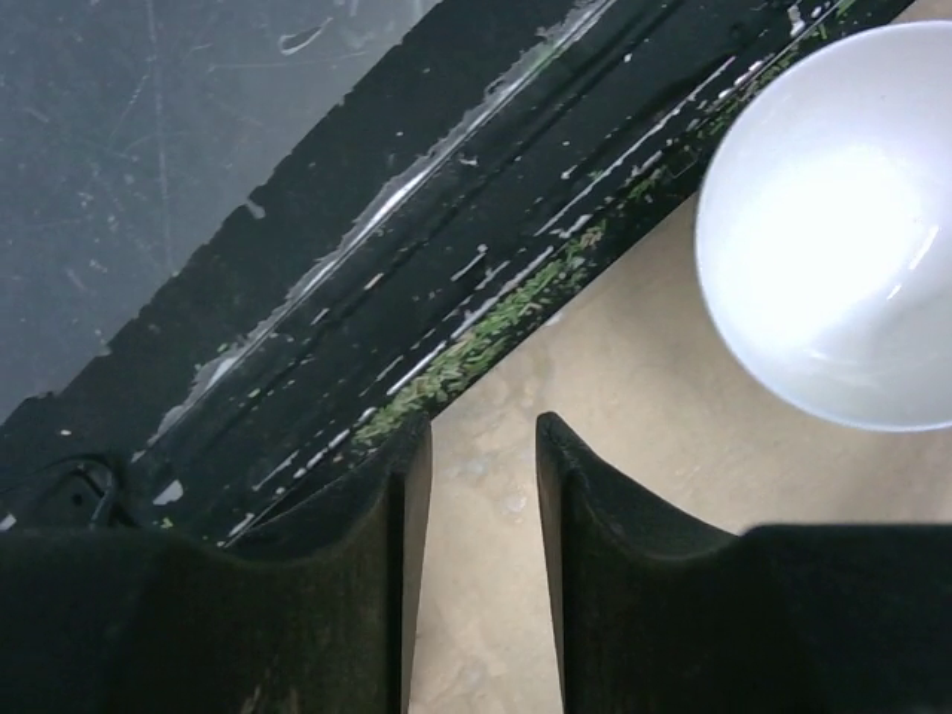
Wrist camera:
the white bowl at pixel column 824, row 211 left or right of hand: right
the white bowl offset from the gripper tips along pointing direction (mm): 101
